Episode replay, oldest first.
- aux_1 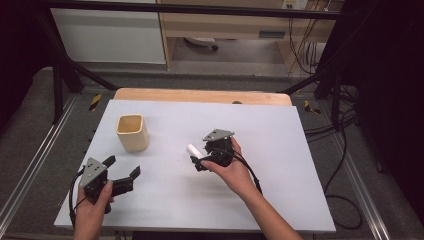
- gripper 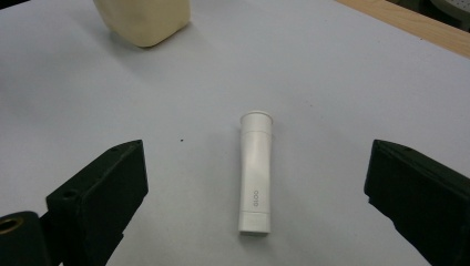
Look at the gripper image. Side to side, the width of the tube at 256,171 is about 0.8 in.
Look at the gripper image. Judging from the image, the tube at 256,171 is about 3.4 in long.
